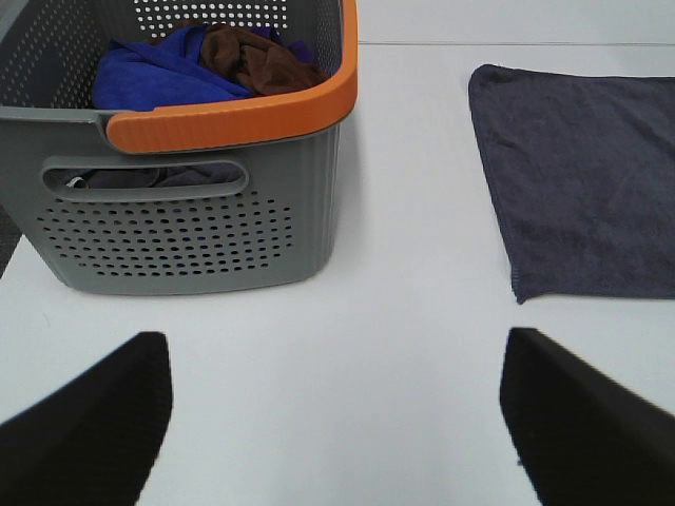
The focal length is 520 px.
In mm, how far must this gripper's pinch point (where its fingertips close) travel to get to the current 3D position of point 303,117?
198

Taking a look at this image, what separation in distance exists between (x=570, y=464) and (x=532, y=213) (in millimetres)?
432

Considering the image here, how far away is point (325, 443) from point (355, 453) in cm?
2.2

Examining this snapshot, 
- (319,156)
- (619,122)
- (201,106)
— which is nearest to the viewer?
(201,106)

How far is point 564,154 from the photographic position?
0.555 metres

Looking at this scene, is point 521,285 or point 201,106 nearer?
point 201,106

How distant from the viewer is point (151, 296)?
0.431 metres

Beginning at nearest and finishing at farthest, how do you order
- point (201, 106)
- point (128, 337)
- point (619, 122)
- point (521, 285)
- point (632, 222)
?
1. point (201, 106)
2. point (128, 337)
3. point (521, 285)
4. point (632, 222)
5. point (619, 122)

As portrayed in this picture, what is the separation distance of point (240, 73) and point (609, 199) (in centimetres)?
39.1

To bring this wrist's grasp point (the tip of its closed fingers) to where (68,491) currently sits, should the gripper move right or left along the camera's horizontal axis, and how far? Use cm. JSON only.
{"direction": "left", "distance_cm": 3.9}

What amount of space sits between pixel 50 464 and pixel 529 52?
29.23 inches

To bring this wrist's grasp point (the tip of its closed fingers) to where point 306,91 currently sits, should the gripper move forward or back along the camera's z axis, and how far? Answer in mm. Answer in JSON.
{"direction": "forward", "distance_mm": 172}

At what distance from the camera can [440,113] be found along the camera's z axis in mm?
606

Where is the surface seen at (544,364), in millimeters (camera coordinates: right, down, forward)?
(40, 26, 100)

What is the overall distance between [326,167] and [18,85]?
0.260 metres

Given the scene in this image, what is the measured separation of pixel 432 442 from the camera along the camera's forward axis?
1.174ft

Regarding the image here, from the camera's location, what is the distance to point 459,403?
0.376m

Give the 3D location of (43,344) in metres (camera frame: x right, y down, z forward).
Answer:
(-0.223, 0.087, 0.401)

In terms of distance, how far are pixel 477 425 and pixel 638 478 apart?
31.6 cm

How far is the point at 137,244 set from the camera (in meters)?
0.369

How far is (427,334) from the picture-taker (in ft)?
1.353

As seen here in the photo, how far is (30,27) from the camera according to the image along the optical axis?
0.431 metres

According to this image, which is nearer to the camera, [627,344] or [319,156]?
[319,156]

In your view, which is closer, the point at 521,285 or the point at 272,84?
the point at 521,285

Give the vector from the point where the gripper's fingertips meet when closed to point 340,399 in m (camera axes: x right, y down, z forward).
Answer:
(0.003, 0.090, 0.256)

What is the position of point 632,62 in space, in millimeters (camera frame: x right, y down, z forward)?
(386, -218, 683)

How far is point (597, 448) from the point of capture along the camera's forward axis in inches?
3.28
